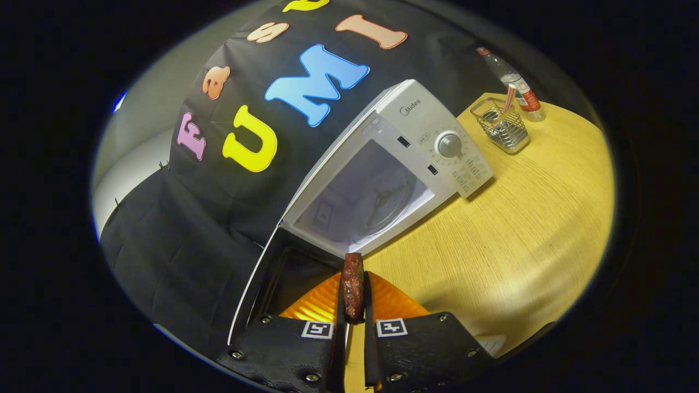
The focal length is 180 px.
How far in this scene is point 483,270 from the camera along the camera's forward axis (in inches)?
7.00

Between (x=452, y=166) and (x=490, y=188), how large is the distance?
0.098 m

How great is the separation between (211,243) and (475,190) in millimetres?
1160

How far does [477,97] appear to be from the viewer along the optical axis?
0.421 m

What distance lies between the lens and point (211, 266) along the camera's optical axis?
26.22 inches

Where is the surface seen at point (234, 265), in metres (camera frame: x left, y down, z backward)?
(0.664, 0.393, -0.768)

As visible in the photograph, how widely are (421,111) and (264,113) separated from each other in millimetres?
683

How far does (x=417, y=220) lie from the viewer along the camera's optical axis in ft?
1.059

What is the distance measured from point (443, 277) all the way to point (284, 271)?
0.927 feet

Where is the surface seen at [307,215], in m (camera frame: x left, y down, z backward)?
(0.102, 0.029, -0.379)

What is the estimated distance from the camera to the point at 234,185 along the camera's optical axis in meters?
0.786

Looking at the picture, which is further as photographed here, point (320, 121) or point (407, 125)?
point (320, 121)

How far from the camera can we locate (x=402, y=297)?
9.3 centimetres

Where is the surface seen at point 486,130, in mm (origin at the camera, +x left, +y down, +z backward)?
(-263, -168, -255)

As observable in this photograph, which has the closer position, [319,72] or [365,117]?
[365,117]

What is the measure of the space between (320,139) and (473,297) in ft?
2.312

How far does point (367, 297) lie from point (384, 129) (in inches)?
8.04

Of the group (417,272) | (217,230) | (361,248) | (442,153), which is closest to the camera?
(442,153)

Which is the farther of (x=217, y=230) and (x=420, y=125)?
(x=217, y=230)

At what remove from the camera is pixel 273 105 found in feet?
1.851

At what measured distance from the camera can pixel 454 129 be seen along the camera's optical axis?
0.617ft

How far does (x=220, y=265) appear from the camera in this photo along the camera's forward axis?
710 millimetres

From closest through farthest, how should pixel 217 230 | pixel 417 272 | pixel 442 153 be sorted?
pixel 442 153
pixel 417 272
pixel 217 230
